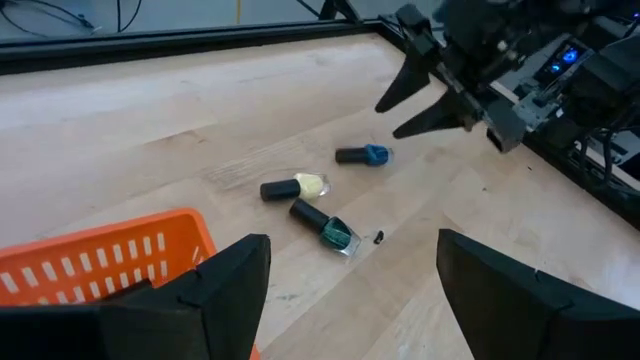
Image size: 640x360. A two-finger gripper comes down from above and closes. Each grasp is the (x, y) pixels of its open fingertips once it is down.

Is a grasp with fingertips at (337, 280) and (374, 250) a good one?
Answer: No

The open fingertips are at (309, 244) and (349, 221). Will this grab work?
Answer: Yes

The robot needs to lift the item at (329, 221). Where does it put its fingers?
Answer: [[308, 247], [327, 211]]

